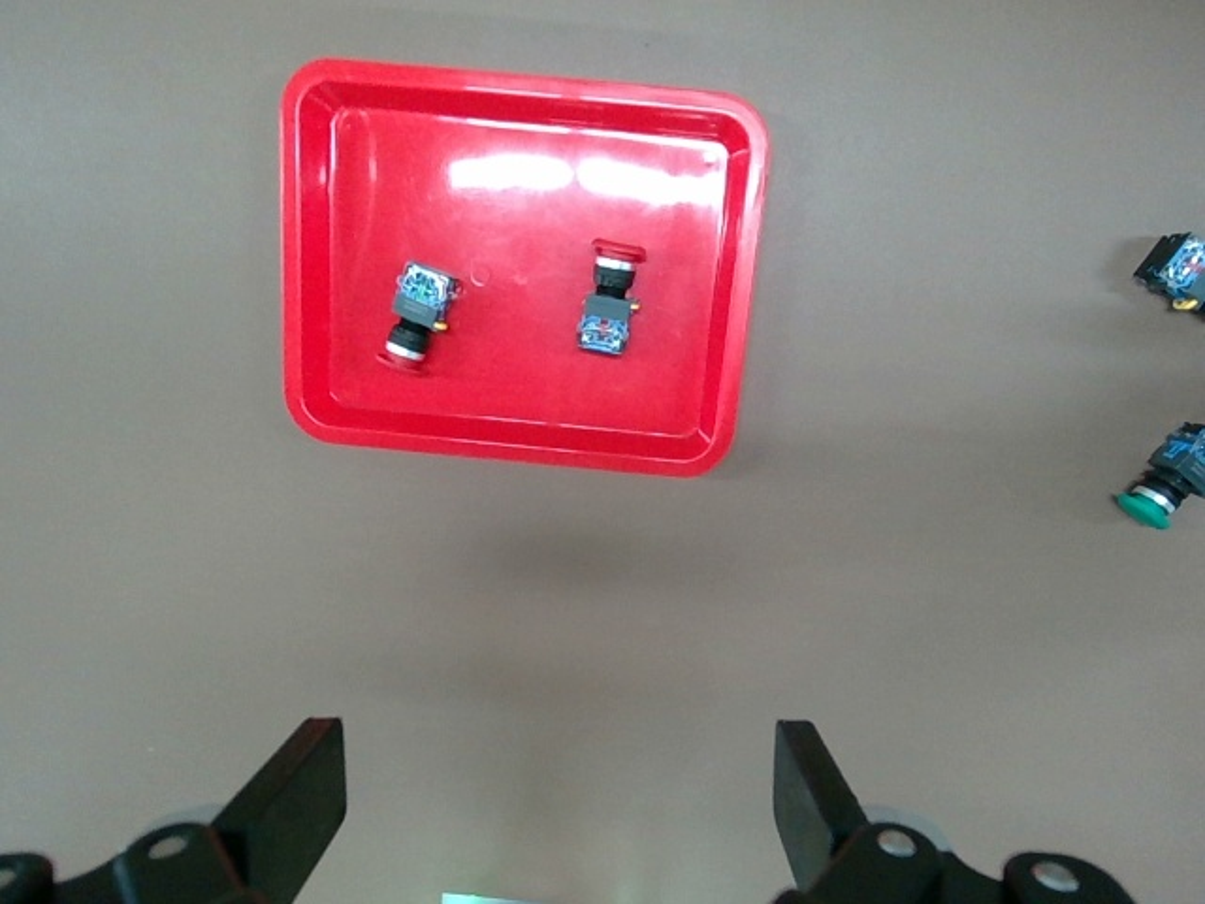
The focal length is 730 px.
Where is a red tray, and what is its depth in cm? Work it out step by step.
Pixel: (486, 177)
Edges: (283, 246), (750, 288)
Size in the image = sqrt((750 - 283)^2 + (288 - 246)^2) = 469 px
True size ≈ 33.1 cm
Distance = focal length * true size / size in the image = 730 * 33.1 / 469 = 51.5 cm
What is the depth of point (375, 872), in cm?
67.1
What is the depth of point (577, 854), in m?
0.66
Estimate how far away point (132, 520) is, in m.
0.60
